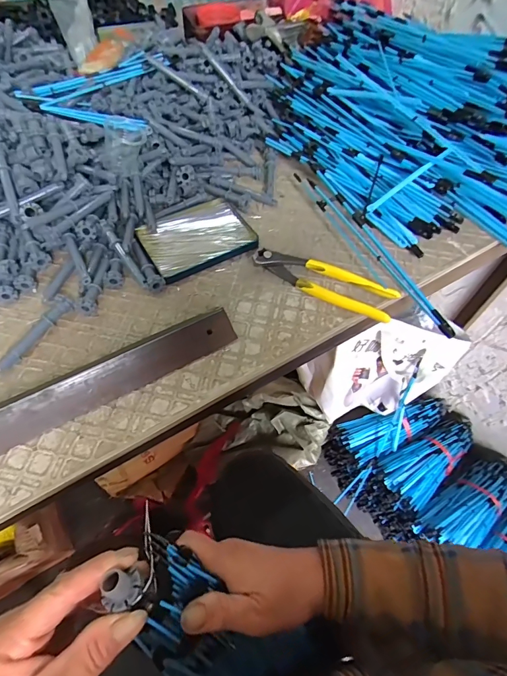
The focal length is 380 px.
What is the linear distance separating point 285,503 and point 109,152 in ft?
1.625

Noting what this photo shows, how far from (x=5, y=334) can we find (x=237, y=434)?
694 mm

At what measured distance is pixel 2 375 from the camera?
0.363 m

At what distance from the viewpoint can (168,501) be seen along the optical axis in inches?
38.84

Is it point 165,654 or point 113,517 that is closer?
point 165,654

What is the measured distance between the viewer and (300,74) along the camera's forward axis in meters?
0.562

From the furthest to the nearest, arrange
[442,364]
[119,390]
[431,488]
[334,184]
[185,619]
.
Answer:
[431,488] > [442,364] > [334,184] > [119,390] > [185,619]

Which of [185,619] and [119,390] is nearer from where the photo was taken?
[185,619]

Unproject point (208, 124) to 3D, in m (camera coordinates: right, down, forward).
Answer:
(-0.060, -0.287, 0.507)

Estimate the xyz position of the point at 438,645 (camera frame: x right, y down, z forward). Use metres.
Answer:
(0.130, 0.216, 0.265)

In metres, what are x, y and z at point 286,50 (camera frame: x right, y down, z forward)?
(0.052, -0.454, 0.596)

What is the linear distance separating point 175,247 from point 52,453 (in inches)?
10.46

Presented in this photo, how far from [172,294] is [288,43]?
48.4 centimetres

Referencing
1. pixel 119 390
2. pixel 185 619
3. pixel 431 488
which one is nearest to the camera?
pixel 185 619

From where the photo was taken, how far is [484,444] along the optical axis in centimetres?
94.3

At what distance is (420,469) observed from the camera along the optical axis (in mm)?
867

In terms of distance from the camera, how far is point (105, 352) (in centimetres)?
37.8

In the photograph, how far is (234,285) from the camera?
43.0 cm

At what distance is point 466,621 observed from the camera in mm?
269

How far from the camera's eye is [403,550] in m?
0.304

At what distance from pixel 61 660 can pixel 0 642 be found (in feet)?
0.106

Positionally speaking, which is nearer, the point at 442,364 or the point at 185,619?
the point at 185,619

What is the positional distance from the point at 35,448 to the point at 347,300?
0.328m
